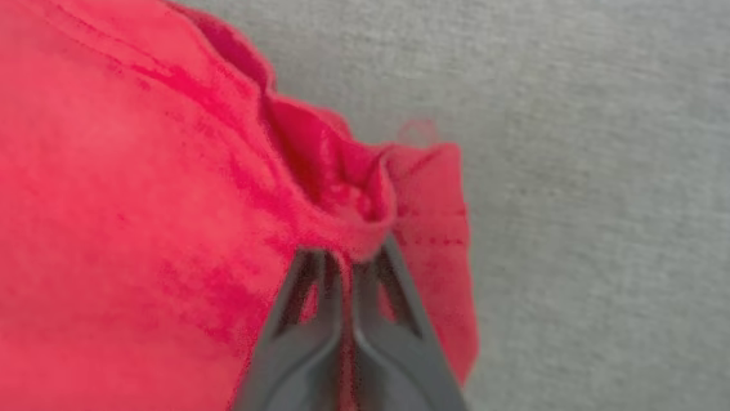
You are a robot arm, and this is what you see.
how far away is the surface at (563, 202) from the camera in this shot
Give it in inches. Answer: 6.9 in
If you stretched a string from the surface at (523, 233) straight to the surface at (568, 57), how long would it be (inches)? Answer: 2.1 in
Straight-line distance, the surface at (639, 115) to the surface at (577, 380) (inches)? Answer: 3.0 in
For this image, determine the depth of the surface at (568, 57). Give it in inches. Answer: 7.2 in
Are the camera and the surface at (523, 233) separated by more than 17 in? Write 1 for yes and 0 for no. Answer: 0
